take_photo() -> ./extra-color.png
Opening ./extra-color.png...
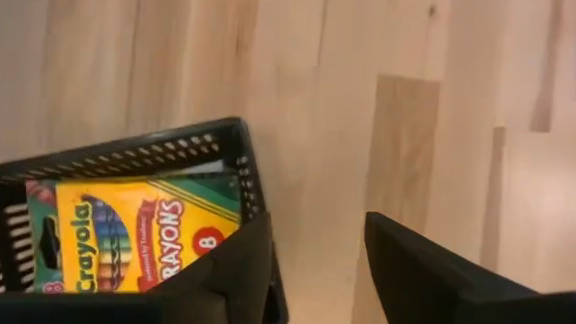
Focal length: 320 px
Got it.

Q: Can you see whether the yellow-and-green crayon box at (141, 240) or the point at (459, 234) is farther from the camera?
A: the point at (459, 234)
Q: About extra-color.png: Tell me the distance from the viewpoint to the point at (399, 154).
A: 9 in
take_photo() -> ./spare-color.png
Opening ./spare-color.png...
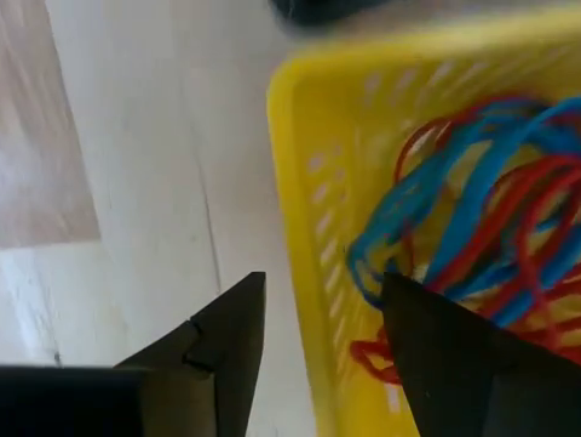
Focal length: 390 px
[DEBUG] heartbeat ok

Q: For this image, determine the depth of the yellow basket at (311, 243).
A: 3 in
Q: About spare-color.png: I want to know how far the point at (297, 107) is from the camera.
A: 3 in
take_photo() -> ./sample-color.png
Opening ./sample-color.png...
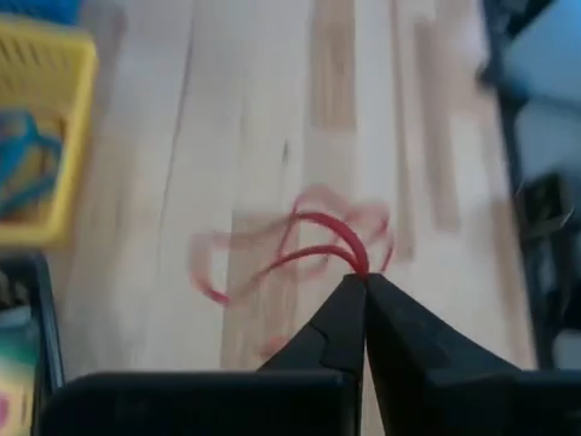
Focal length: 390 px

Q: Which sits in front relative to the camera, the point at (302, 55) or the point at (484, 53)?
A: the point at (302, 55)
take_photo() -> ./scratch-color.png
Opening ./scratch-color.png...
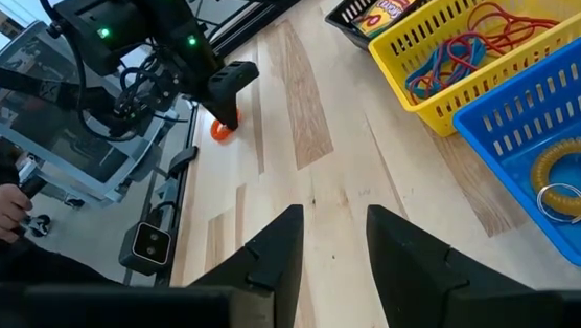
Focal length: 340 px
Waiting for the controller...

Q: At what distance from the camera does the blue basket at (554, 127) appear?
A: 9 in
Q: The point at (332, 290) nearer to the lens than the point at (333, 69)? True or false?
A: true
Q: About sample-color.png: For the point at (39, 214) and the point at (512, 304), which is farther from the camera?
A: the point at (512, 304)
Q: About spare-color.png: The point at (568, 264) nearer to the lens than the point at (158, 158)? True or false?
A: true
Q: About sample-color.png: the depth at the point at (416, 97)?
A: 13 in
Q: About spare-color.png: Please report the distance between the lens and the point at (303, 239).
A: 3 in
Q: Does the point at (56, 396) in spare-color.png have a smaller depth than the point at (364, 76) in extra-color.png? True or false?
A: true
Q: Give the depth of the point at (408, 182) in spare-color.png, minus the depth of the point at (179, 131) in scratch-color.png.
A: -20 in
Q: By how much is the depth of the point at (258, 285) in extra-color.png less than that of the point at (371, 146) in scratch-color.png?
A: 10 in
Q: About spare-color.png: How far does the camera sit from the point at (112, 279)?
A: 6 in
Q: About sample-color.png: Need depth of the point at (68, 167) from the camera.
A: 8 in
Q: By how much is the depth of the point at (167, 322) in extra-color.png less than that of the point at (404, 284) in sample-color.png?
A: 9 in
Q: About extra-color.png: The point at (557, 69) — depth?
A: 9 in
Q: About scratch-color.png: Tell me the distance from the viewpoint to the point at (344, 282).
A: 10 in
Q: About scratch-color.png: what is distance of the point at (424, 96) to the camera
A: 12 in
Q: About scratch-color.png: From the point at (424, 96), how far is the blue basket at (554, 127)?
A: 4 in
